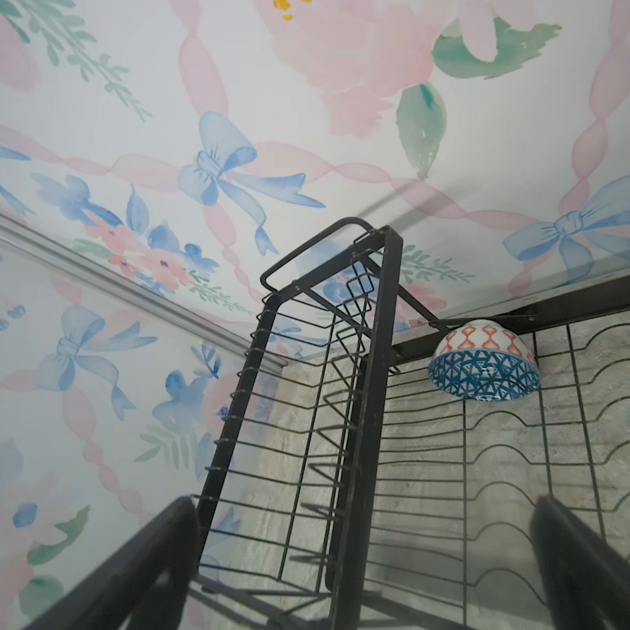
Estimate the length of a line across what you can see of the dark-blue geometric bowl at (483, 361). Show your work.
Physical span ≈ 10.1 cm
Edges: (431, 360), (534, 360)
Apparent span = 534 - 431 = 103 px
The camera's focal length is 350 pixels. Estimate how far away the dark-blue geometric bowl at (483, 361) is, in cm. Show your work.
Distance from the camera = focal length * physical span / apparent span = 350 * 10.1 / 103 = 34.3 cm
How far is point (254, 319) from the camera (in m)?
0.73
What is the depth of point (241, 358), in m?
0.84
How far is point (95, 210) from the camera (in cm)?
52.4
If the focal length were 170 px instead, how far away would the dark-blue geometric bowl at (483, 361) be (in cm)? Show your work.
Distance from the camera = focal length * physical span / apparent span = 170 * 10.1 / 103 = 16.7 cm
